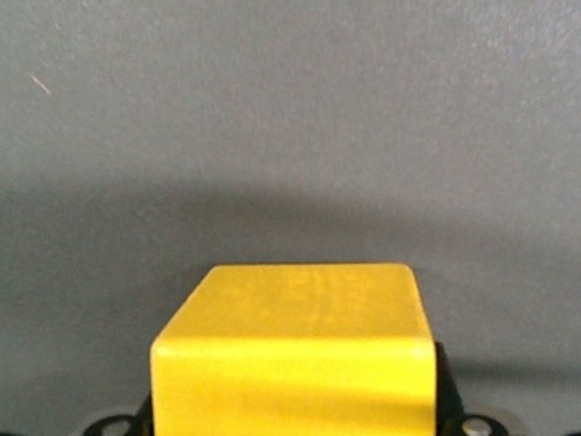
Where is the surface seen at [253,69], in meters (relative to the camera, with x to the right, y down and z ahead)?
(-0.009, -0.038, 0.158)

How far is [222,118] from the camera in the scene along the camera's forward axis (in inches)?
6.30

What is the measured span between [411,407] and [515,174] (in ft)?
0.246

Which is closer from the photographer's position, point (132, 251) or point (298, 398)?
point (298, 398)

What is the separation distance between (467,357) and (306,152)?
69 millimetres

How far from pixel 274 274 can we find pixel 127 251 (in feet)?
0.136

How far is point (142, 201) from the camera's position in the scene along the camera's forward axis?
0.541 ft

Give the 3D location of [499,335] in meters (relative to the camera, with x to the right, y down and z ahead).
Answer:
(0.056, 0.031, 0.164)

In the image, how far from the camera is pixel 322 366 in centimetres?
11.0

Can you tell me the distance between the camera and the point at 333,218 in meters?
0.162

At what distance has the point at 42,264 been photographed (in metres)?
0.169

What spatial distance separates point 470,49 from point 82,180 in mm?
105

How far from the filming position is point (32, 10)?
0.159m

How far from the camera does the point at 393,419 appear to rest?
0.361ft

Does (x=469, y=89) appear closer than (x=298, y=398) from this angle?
No

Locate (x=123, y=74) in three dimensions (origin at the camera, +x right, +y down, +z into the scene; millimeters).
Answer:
(-43, -37, 160)

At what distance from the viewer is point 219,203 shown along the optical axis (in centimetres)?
16.4

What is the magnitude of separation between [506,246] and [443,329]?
2.7cm

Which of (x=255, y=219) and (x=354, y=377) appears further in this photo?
(x=255, y=219)

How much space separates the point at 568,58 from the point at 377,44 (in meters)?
0.049

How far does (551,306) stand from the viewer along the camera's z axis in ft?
0.532
